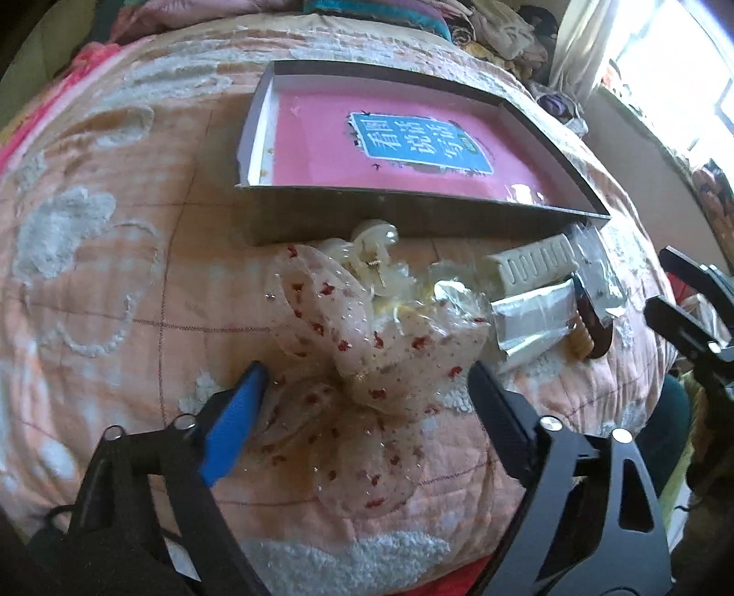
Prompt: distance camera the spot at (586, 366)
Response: Depth: 6.2 in.

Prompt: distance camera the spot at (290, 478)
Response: Depth: 3.9 in.

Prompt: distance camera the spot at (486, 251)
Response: Depth: 7.1 in.

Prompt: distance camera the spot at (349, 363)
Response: Depth: 3.8 in.

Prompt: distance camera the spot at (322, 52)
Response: Depth: 13.3 in.

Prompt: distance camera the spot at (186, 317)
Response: Depth: 4.5 in.

